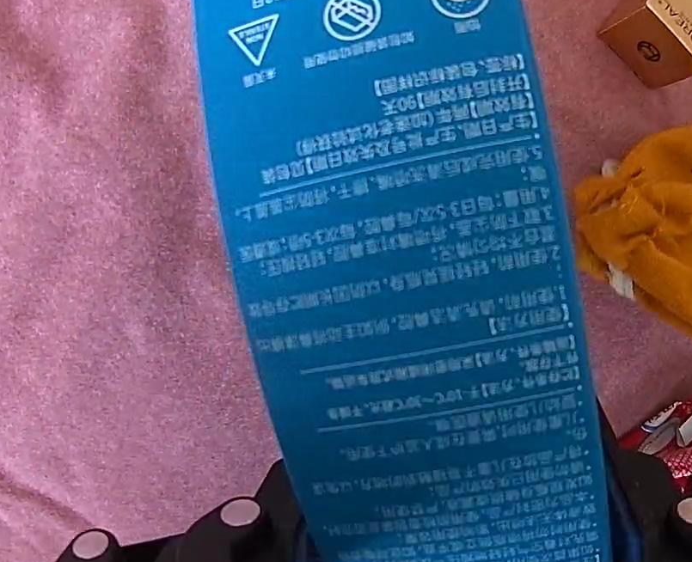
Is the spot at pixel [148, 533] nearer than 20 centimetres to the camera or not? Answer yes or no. Yes
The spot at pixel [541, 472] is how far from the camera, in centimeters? Around 7.2 centimetres
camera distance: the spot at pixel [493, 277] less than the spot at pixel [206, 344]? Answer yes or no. Yes
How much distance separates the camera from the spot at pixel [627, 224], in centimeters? Around 13.8 centimetres
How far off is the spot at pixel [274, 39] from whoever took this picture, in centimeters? Around 7.2 centimetres
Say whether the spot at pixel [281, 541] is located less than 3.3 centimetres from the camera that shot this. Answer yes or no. No
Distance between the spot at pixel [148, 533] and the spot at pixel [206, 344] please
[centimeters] Around 7.3 centimetres
